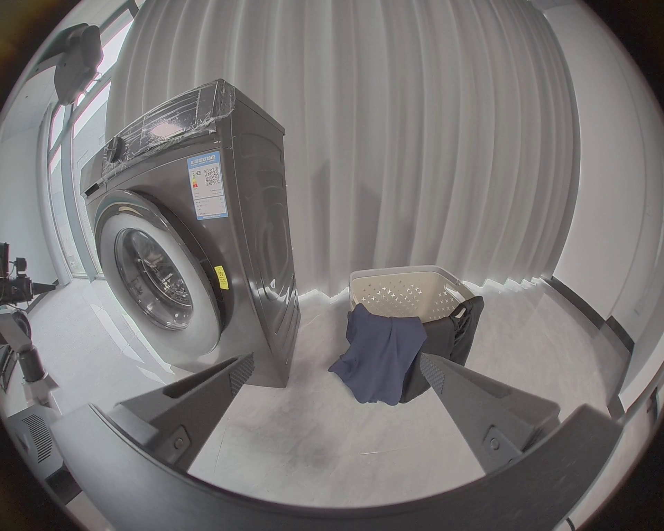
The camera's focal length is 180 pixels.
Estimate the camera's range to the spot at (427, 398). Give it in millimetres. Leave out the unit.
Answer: 506
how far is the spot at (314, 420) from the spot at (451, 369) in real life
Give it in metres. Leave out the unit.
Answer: 0.610
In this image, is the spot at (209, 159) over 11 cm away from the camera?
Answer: yes
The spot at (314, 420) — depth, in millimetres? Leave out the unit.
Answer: 467
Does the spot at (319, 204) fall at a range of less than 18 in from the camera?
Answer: no
